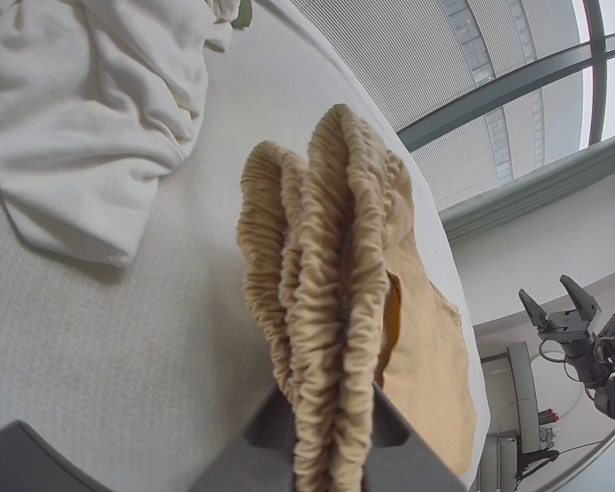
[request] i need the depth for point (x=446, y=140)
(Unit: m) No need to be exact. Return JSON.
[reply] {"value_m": 1.13}
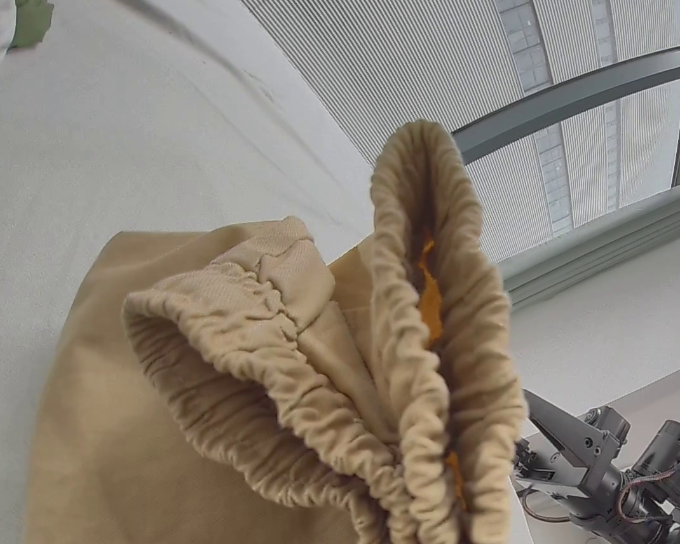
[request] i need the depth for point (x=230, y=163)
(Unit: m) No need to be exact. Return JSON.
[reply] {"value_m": 0.39}
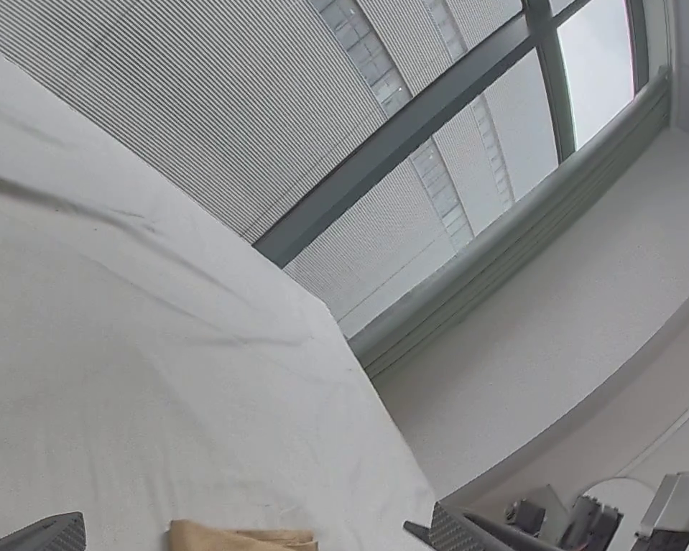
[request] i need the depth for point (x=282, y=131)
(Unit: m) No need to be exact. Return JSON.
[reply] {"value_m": 1.30}
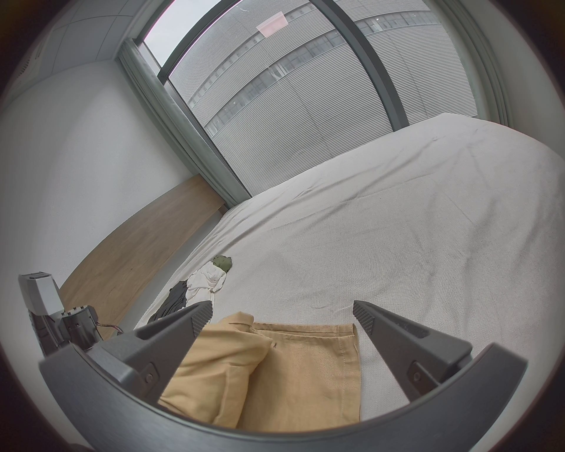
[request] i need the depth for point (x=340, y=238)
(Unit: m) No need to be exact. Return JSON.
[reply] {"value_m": 0.33}
